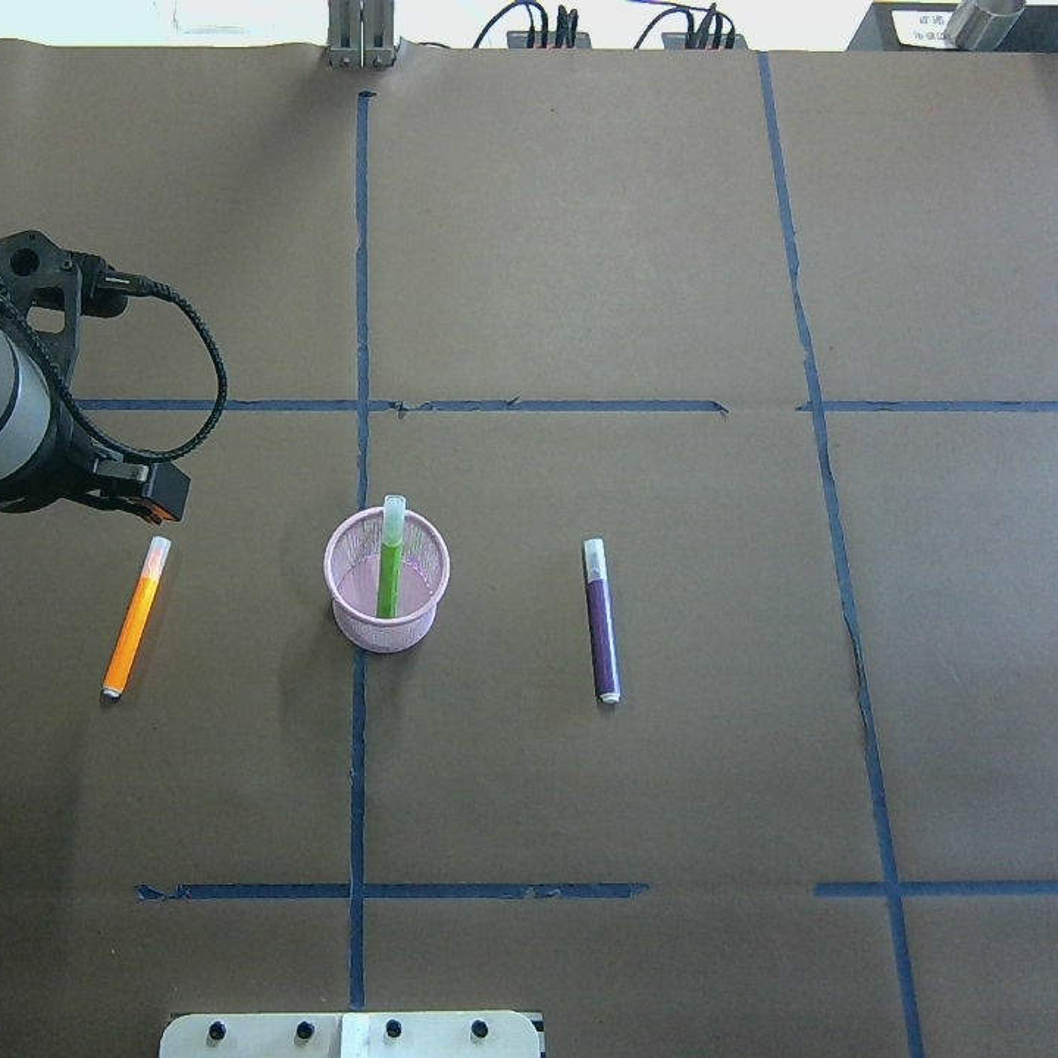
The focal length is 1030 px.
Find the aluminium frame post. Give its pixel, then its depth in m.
(360, 34), 0.992 m
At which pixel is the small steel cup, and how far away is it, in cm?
(976, 25), 107.7 cm
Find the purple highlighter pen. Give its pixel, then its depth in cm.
(595, 551), 85.2 cm
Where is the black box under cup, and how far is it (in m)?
(1044, 27), 1.108 m
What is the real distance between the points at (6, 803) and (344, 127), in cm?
68.7
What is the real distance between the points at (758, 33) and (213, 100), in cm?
64.9
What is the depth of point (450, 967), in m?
0.74
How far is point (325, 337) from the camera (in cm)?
92.4
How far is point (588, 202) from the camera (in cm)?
97.3
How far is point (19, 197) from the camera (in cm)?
96.9
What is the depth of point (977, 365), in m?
0.92
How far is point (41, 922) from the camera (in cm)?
74.4
